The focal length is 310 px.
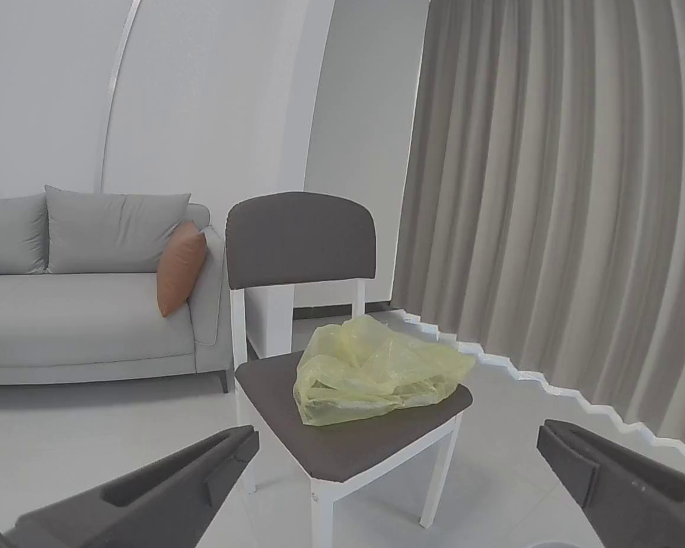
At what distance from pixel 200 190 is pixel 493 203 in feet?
5.560

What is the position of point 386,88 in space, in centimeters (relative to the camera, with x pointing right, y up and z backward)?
(30.2, 141.1, -211.2)

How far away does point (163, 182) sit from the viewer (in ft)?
4.904

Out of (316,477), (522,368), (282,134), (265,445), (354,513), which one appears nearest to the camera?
(316,477)

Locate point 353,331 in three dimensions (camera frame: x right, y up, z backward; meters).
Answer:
(0.023, -0.123, -0.647)

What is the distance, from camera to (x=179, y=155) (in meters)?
1.517

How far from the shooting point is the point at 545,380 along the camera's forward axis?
4.563 ft

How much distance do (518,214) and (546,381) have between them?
952 millimetres

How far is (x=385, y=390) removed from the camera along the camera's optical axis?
466 mm

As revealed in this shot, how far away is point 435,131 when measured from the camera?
209.7 cm

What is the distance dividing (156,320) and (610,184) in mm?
2021

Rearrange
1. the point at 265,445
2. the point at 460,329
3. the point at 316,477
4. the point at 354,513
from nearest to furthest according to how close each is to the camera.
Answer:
the point at 316,477 < the point at 354,513 < the point at 265,445 < the point at 460,329

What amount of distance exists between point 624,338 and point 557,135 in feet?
3.595

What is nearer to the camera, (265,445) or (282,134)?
(265,445)

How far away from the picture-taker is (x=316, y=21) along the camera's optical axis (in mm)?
1096

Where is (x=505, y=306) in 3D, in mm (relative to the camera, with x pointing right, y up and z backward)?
(945, -193, -1637)

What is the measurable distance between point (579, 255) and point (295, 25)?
170.9cm

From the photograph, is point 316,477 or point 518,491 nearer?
point 316,477

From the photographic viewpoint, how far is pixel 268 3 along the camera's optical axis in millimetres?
1491

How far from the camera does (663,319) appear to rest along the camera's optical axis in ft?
2.844

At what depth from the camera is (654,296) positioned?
0.917m

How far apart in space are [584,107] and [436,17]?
5.300 ft

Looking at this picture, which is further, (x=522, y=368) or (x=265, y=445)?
(x=522, y=368)
